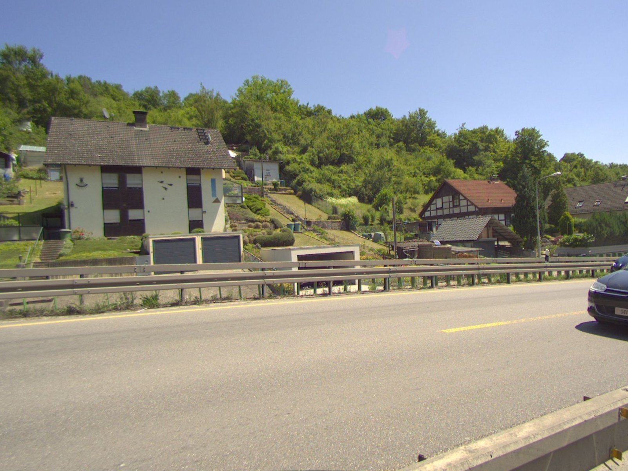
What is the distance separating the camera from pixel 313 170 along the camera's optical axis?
63.1 metres

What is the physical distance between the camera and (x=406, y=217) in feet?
165

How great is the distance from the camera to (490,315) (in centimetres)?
751

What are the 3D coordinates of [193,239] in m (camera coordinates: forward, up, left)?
(25.51, -0.27, 7.94)

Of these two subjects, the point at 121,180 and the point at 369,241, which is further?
the point at 369,241

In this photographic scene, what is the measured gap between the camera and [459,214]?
4810 cm

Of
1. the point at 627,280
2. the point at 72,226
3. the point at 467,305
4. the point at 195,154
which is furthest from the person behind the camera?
the point at 195,154

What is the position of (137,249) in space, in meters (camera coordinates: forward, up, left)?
(27.55, -0.96, 12.52)

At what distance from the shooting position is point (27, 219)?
109ft

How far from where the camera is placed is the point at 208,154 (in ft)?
114

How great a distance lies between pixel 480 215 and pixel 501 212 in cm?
1193

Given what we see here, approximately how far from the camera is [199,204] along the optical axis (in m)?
33.9

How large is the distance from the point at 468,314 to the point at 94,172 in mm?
31173

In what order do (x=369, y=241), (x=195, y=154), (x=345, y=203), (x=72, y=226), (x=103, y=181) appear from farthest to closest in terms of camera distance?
(x=345, y=203)
(x=369, y=241)
(x=195, y=154)
(x=103, y=181)
(x=72, y=226)

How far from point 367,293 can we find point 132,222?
26832 mm

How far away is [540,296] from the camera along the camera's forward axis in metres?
10.2

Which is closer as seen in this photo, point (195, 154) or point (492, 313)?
point (492, 313)

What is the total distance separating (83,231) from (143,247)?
25.3ft

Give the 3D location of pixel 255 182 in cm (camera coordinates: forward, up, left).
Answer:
(5127, 677, 772)

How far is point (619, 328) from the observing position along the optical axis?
664cm

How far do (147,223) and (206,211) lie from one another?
4.94m

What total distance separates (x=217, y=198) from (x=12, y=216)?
673 inches

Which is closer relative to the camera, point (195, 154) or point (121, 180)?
point (121, 180)
